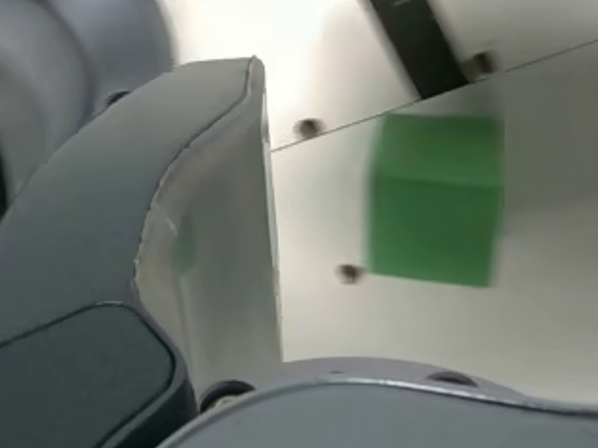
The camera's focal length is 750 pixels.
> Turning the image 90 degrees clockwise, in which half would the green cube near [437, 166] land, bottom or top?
bottom
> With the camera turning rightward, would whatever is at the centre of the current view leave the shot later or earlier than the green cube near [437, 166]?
earlier
